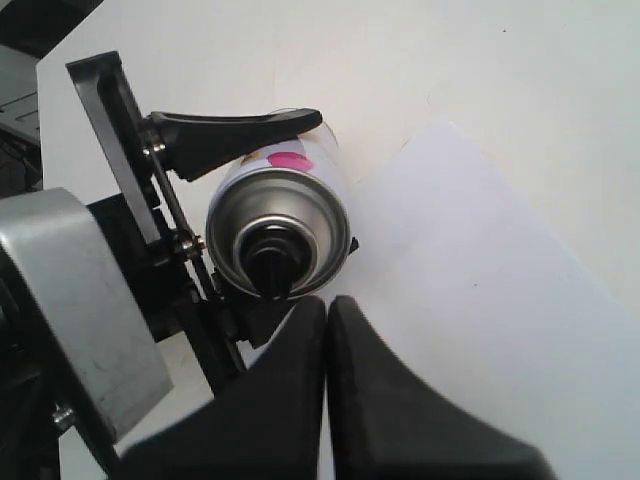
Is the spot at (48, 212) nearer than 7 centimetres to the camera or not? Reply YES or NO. NO.
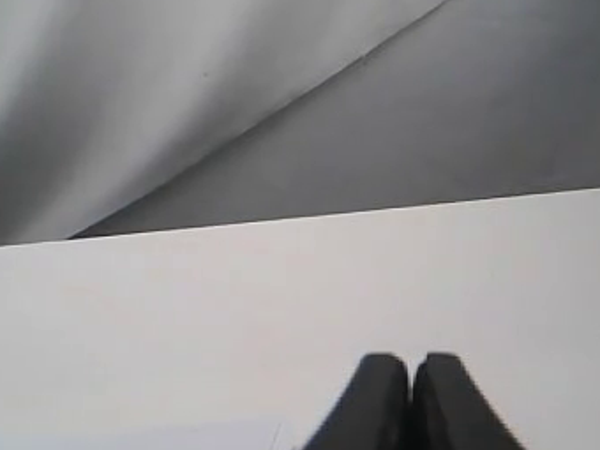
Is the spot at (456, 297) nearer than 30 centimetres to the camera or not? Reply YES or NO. NO.
